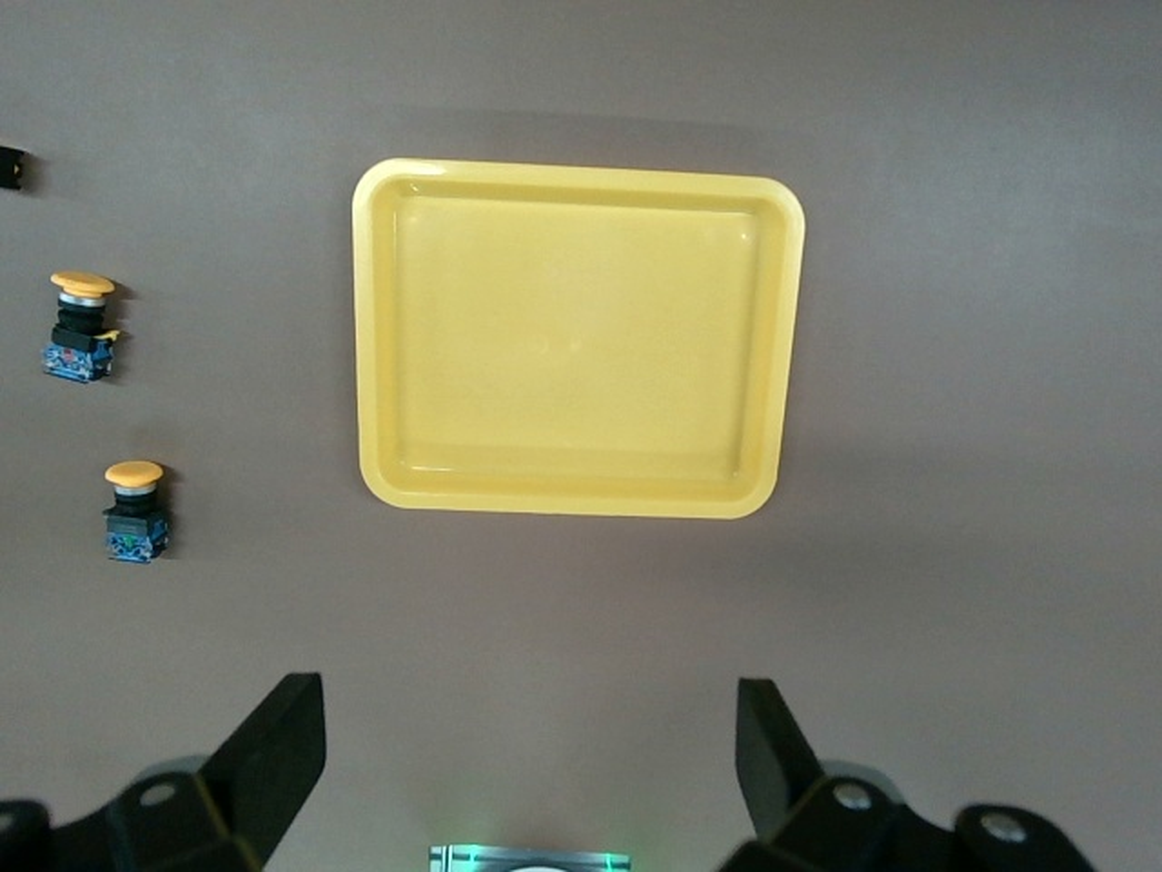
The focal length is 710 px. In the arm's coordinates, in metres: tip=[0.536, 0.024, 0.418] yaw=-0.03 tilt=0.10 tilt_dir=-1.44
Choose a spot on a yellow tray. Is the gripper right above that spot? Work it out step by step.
Yellow tray: at (574, 331)
Where the gripper would land: (558, 403)
Offset right in the image ≈ 0.014 m
Offset up in the image ≈ 0.058 m
Image right, in the arm's axes = (cos(yaw), sin(yaw)) = (cos(-0.03), sin(-0.03)) = (1.000, -0.030)
Image up, in the arm's axes = (-sin(yaw), cos(yaw)) = (0.030, 1.000)
Move = offset right * image right + offset up * image up = 0.014 * (1.000, -0.030) + 0.058 * (0.030, 1.000) = (0.016, 0.058) m
Goal = tip + move = (0.536, 0.024) + (0.016, 0.058) = (0.552, 0.082) m
Length of the move = sqrt(0.016^2 + 0.058^2) = 0.060 m
Lined up (within 0.02 m)? 0.060 >= 0.02, so no
